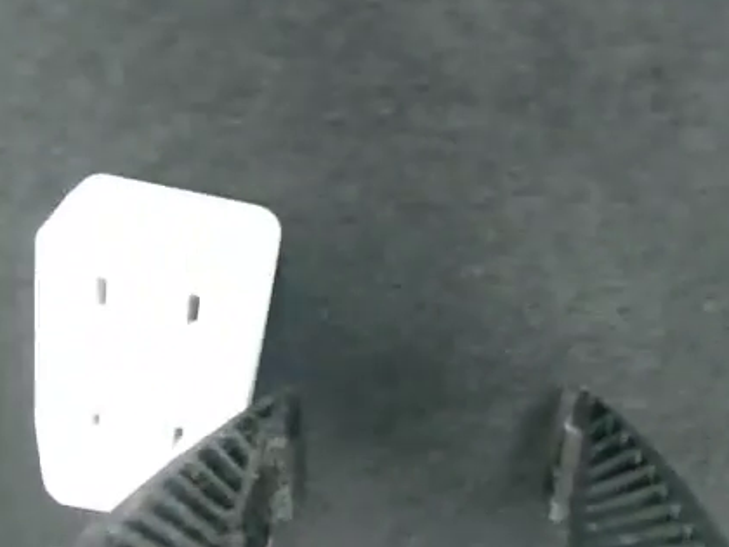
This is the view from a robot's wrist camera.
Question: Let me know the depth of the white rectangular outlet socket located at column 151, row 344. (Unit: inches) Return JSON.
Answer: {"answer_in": 4.7}

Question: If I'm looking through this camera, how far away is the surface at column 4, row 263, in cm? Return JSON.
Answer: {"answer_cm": 12.3}

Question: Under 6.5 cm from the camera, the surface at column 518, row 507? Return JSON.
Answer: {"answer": false}

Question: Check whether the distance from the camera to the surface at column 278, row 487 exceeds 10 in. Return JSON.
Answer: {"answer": false}

